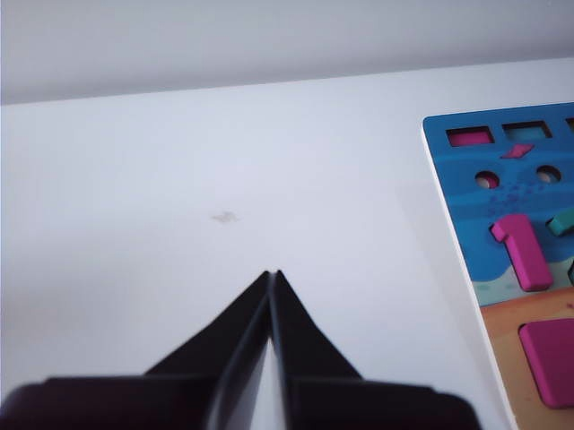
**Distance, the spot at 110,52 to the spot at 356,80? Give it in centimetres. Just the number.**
30.0

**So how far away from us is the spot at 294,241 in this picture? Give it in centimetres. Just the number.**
32.3

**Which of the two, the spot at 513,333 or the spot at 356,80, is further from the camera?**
spot at 356,80

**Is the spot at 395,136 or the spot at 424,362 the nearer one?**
spot at 424,362

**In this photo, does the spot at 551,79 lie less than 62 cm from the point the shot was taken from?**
Yes

